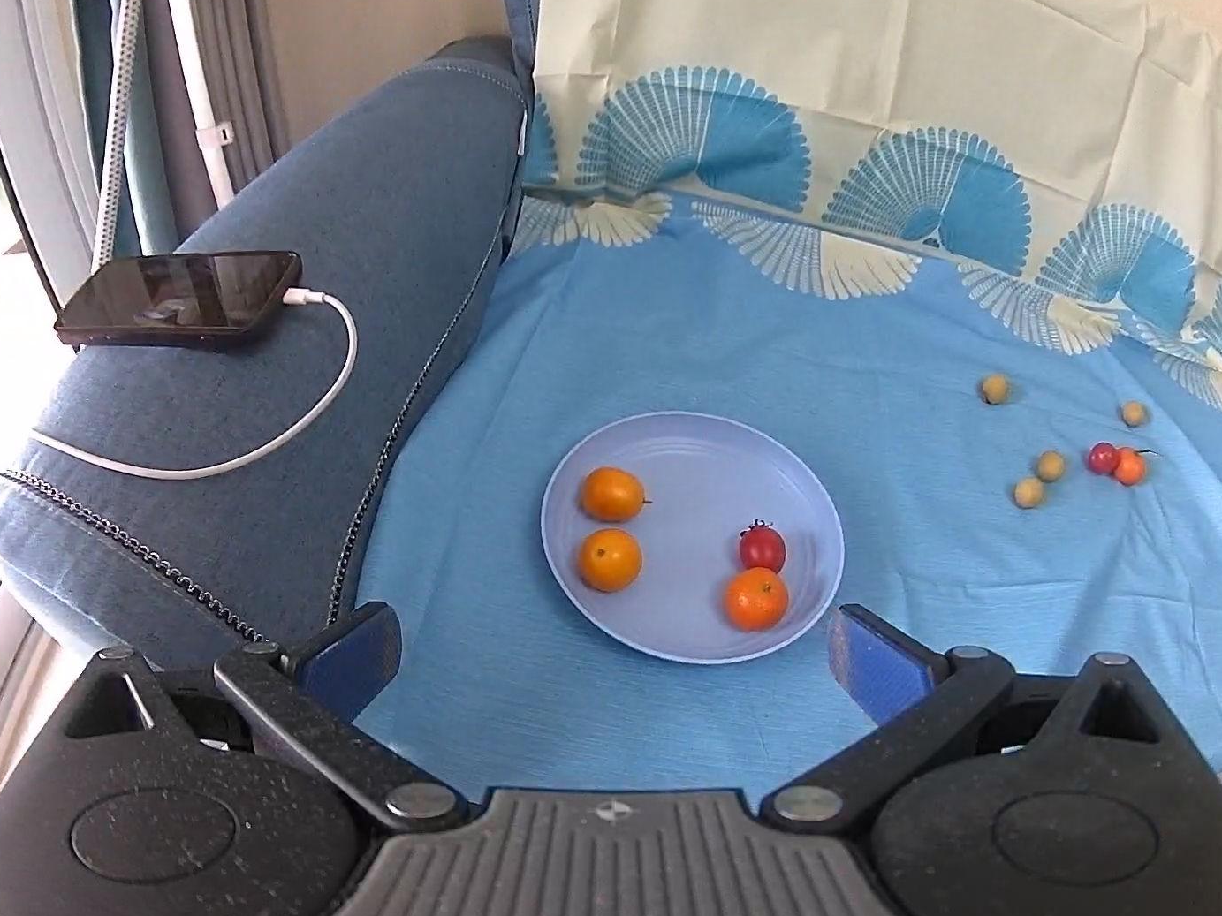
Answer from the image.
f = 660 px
### The pale blue plate at pixel [713, 476] less wide than 370 millimetres? True or false?
True

### How long would a straight line from the red cherry tomato at pixel [762, 548] to the phone at pixel [153, 300] be? Tell me briefly.
roughly 390 millimetres

### will need to grip the small orange at pixel [610, 556], how wide is it
Tell me briefly.
Around 38 millimetres, I'd say.

